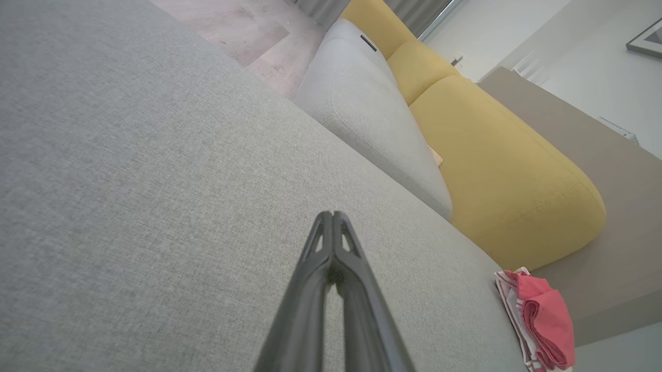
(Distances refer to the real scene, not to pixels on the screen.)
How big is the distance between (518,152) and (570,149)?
0.41m

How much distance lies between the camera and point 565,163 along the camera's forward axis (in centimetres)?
71.9

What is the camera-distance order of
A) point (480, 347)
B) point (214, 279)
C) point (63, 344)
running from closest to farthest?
point (63, 344)
point (214, 279)
point (480, 347)

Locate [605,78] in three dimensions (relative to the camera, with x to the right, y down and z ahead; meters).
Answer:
(1.502, -0.650, 1.287)

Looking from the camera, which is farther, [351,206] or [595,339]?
[595,339]

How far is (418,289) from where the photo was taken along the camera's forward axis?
287mm

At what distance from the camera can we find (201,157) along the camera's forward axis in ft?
0.65

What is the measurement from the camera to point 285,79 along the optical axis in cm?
142.4

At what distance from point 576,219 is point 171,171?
96.2cm

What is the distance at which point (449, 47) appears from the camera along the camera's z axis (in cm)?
237.3

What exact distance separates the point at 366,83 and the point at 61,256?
3.094 ft

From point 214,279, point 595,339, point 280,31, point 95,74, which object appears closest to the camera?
point 214,279

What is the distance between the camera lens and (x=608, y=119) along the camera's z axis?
3.883 feet

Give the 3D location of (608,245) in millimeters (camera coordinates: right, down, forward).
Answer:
(856, 150, 733)

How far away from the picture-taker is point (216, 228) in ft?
0.57

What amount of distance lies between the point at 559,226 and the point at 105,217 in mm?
971

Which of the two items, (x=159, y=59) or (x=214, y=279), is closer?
(x=214, y=279)

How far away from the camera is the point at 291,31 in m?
2.14

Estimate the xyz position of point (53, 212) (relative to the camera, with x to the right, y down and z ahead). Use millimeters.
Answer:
(-140, 8, 121)

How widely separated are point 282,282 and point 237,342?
0.160 ft

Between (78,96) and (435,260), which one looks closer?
(78,96)

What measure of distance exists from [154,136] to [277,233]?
11.7cm

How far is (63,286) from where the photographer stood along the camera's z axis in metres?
0.11
